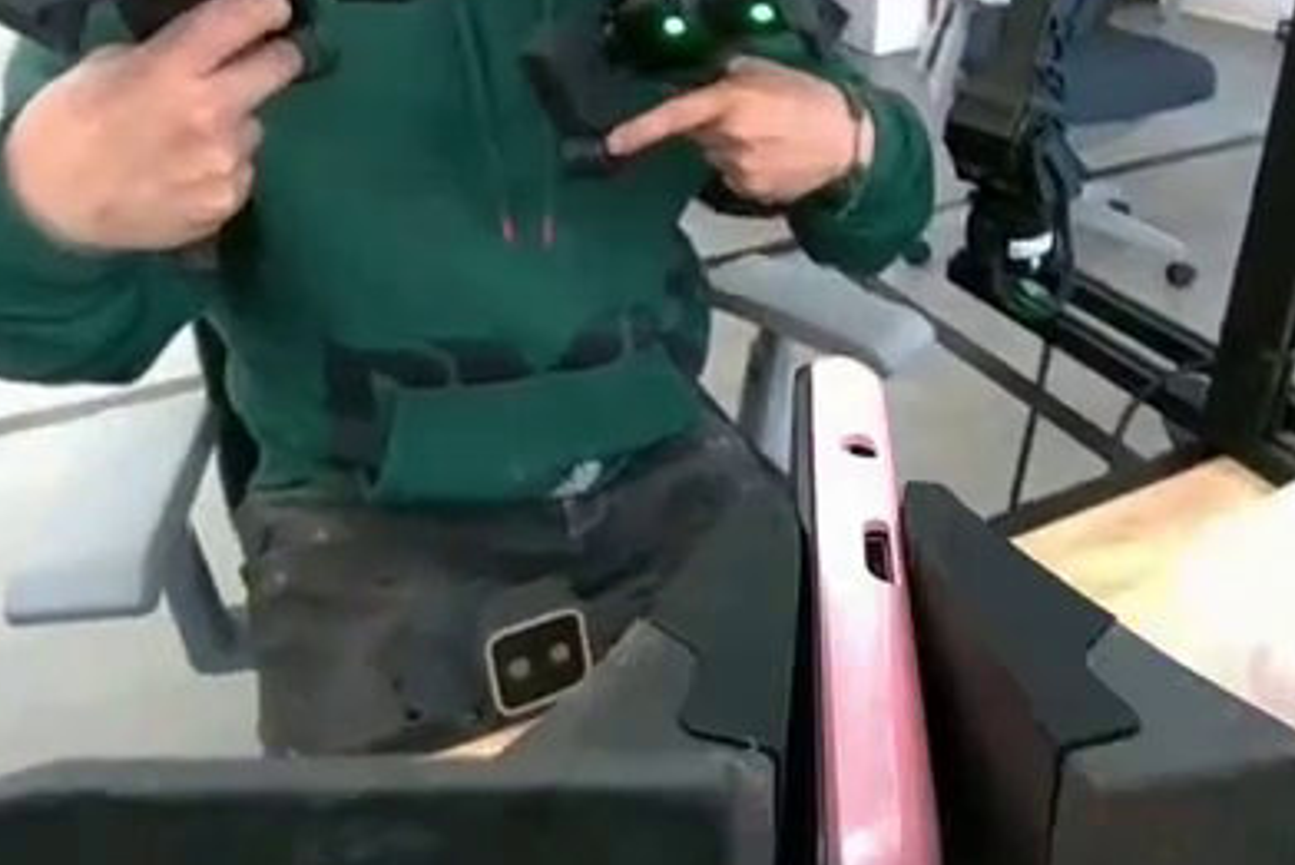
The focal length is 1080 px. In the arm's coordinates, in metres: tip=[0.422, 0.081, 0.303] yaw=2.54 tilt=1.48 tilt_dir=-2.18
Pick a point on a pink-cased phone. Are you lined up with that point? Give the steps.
Pink-cased phone: at (846, 631)
Where the gripper would land if it went straight down: (867, 542)
Error right in the image ≈ -0.005 m
Error up in the image ≈ -0.024 m
Image right, in the arm's axes = (cos(yaw), sin(yaw)) = (cos(2.54), sin(2.54)) = (-0.824, 0.566)
Image up, in the arm's axes = (-sin(yaw), cos(yaw)) = (-0.566, -0.824)
Move = error right × image right + error up × image up = -0.005 × (-0.824, 0.566) + (-0.024) × (-0.566, -0.824) = (0.018, 0.017) m
Goal = tip + move = (0.422, 0.081) + (0.018, 0.017) = (0.440, 0.098) m
Distance to move = √(0.018² + 0.017²) = 0.025 m
Lined up (within 0.02 m)? 0.025 ≥ 0.02, so no
